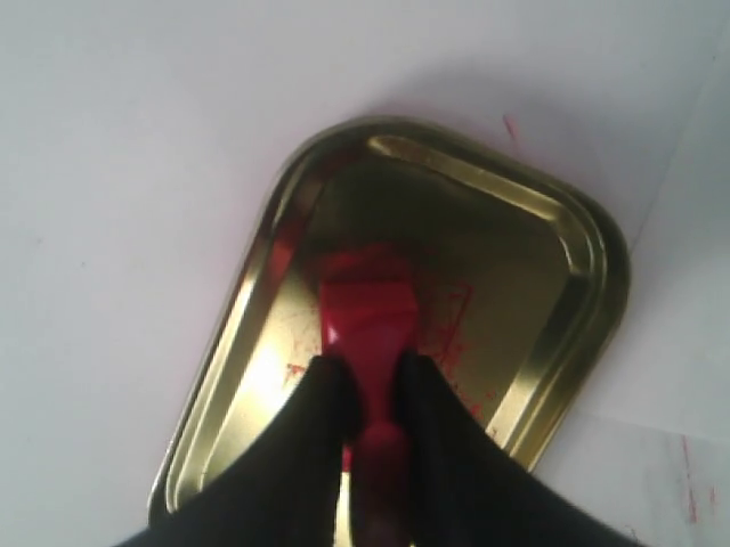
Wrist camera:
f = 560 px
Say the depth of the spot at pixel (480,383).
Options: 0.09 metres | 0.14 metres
0.14 metres
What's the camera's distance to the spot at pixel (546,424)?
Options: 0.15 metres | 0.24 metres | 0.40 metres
0.15 metres
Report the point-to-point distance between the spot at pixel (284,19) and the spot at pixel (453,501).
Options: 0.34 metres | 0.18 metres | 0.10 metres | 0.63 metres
0.10 metres
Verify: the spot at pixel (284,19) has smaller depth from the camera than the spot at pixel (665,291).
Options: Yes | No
Yes
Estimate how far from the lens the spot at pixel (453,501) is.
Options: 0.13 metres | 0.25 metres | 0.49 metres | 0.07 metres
0.07 metres
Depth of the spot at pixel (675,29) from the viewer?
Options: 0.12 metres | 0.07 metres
0.12 metres
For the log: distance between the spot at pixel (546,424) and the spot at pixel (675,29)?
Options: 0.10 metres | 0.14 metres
0.10 metres
